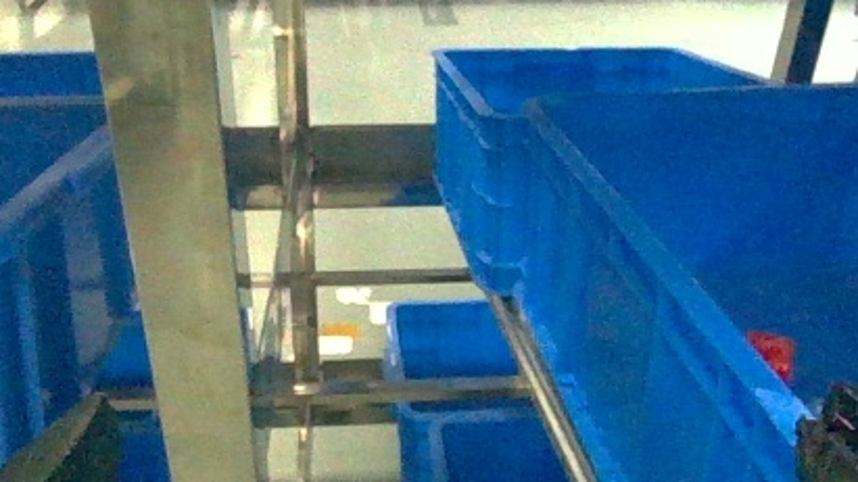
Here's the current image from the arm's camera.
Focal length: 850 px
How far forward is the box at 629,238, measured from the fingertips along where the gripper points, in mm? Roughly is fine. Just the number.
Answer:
282
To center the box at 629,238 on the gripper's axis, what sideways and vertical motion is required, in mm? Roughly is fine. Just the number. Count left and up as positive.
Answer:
(-108, -154)
